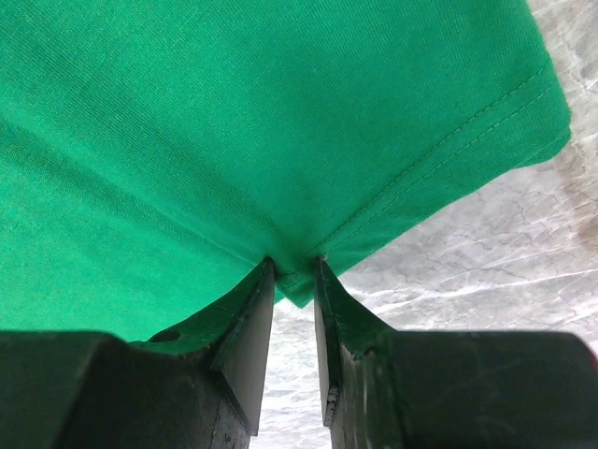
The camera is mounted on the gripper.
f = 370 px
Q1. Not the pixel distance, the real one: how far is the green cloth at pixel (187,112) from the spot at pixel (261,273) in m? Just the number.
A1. 0.058

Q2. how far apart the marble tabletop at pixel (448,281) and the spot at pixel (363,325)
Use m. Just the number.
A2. 0.118

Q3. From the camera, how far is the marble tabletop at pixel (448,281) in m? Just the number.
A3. 0.183

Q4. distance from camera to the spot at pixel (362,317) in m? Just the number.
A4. 0.088

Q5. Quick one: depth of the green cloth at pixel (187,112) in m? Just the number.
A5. 0.101

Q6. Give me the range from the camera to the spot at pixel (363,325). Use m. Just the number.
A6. 0.082

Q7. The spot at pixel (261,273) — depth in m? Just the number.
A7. 0.128

